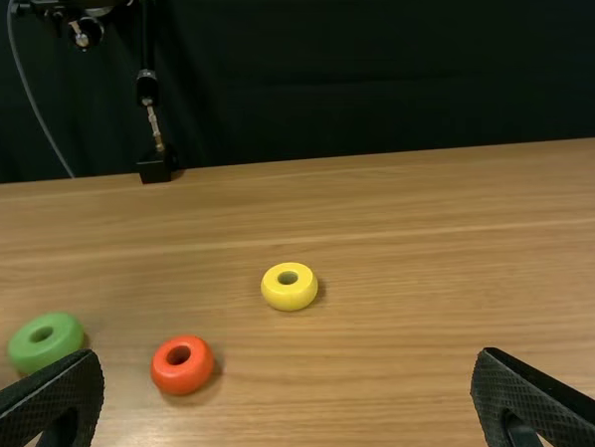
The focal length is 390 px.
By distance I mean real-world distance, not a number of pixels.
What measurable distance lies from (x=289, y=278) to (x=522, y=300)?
193mm

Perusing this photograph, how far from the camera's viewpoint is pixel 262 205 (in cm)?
49.4

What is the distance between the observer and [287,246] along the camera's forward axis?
0.410m

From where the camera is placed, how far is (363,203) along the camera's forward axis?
47.8cm

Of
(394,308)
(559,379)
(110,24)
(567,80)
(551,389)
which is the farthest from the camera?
(567,80)

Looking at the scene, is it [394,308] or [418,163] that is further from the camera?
[418,163]

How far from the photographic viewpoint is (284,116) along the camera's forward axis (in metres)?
0.685

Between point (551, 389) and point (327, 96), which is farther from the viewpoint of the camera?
point (327, 96)

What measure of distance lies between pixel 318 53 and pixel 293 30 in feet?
0.177

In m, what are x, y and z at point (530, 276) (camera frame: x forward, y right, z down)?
(0.341, 0.204, 0.046)

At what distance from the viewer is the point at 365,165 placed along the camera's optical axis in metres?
0.574

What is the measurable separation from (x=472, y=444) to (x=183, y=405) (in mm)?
181

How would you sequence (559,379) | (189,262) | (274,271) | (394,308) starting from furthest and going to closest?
(189,262), (274,271), (394,308), (559,379)

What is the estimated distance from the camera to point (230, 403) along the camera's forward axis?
0.255 meters

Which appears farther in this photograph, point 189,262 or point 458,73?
point 458,73

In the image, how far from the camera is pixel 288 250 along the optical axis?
40.5cm

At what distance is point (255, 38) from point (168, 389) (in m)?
0.552

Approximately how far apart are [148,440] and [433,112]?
2.092ft

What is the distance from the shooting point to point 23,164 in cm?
72.8

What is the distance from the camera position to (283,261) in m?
0.389

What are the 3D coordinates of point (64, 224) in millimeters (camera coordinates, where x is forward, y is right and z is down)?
(495, -307, 1)

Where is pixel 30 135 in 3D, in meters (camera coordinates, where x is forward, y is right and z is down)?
(0.700, -0.499, -0.164)

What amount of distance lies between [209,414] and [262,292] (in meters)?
0.109
